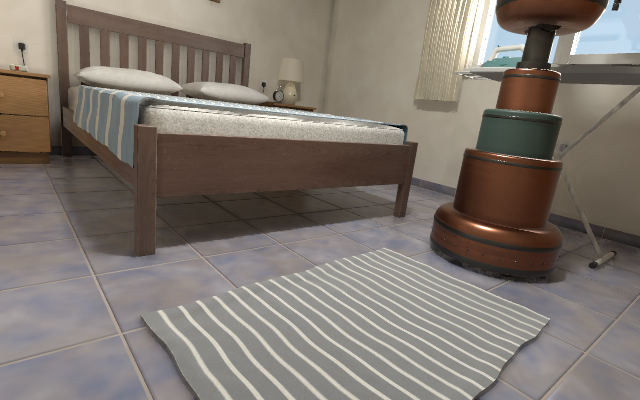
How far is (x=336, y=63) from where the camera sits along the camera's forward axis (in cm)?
393.7

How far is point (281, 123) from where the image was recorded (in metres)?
1.538

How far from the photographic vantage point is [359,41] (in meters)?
3.668

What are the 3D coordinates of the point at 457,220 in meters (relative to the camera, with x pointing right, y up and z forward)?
(0.566, -0.084, 1.527)

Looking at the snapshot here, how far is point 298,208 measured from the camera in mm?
2092

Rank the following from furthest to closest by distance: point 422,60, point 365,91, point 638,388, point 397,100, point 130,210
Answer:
1. point 365,91
2. point 397,100
3. point 422,60
4. point 130,210
5. point 638,388

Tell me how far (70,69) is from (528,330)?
3128mm

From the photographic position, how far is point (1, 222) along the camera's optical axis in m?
1.401

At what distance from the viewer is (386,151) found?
1.943 meters

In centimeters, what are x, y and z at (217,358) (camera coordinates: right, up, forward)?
(-22.2, -34.4, 80.5)

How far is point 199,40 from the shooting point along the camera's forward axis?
3.096 metres

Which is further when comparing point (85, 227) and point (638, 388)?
point (85, 227)

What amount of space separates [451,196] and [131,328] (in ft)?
8.581

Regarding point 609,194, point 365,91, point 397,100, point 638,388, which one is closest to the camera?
point 638,388

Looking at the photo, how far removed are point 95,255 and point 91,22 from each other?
85.21 inches

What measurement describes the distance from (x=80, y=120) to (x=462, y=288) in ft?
6.788

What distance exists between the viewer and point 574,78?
1837mm

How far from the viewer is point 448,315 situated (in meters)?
1.109

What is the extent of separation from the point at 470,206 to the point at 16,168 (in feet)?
8.301

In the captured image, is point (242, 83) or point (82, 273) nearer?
point (82, 273)

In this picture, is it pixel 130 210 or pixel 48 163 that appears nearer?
pixel 130 210

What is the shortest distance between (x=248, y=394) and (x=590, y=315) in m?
1.158

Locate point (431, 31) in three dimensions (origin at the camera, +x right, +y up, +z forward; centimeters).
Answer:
(88.0, 133.0, 293.0)
